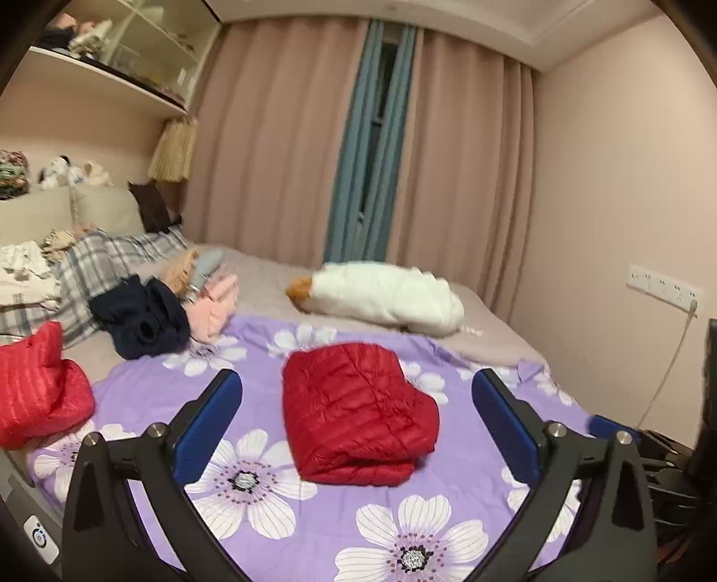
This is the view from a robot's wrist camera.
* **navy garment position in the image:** column 144, row 323
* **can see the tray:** nope
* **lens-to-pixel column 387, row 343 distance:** 80.7 centimeters
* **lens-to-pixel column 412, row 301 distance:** 86.3 centimeters
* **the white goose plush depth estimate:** 86.3 centimeters
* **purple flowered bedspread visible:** yep
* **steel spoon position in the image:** not visible
